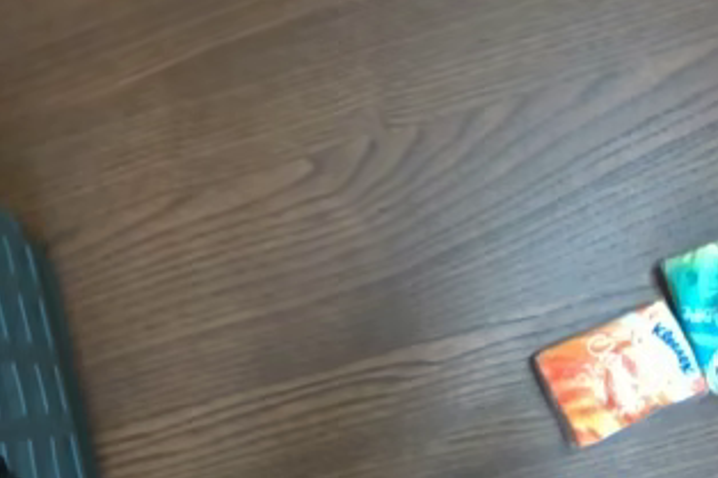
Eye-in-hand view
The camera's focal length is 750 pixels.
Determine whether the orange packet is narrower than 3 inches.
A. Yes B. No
A.
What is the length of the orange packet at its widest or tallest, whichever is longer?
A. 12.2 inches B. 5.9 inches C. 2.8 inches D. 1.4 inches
C.
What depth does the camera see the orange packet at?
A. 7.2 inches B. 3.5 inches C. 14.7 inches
C.
